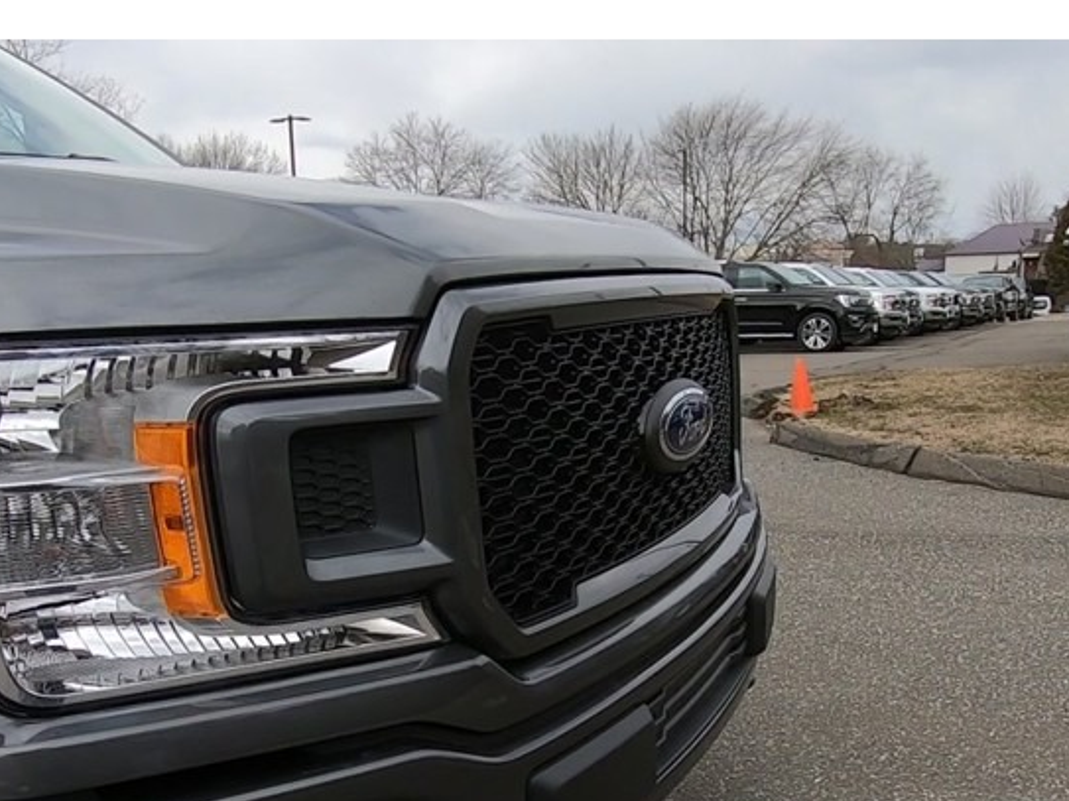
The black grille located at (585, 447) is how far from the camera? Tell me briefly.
From the lens, the black grille located at (585, 447) is about 1.681 m away.

